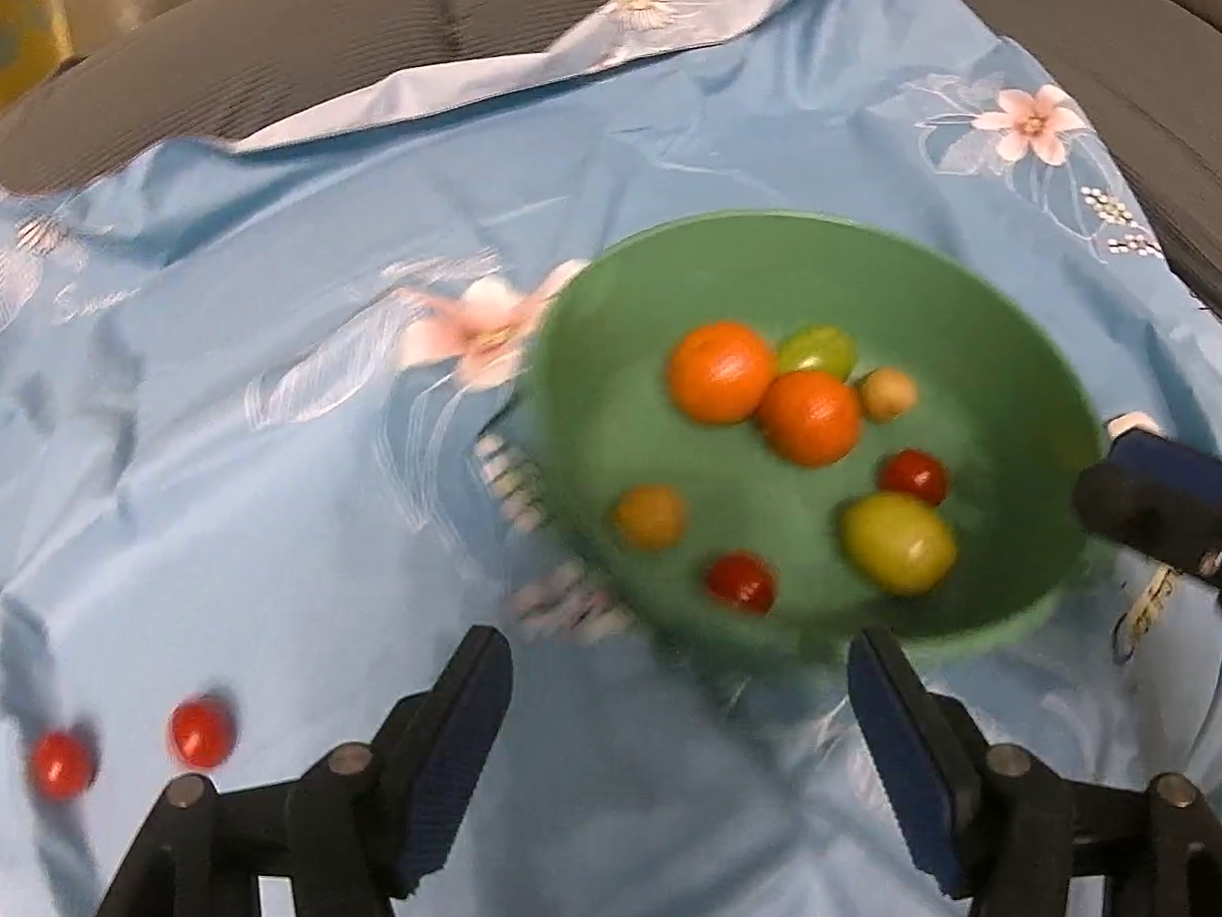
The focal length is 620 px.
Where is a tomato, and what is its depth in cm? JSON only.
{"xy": [743, 583], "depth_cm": 20.7}
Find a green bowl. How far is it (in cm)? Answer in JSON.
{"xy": [1005, 411], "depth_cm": 24.3}
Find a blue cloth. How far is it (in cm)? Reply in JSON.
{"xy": [192, 452], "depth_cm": 21.6}
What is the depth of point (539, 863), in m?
0.17
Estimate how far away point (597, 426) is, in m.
0.24
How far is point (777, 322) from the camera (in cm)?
28.3
